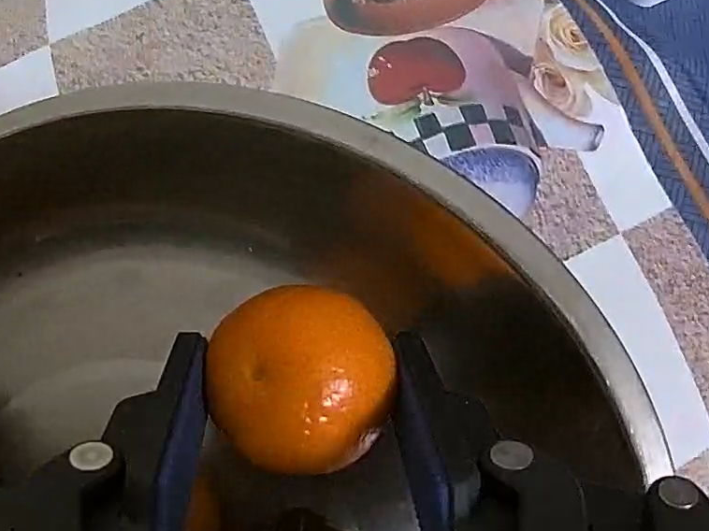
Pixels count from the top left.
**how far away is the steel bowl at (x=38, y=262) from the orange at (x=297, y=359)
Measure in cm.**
Around 8.5 cm.

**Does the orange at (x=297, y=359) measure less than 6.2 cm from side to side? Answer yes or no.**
Yes.

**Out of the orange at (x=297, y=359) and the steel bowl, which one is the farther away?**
The steel bowl.

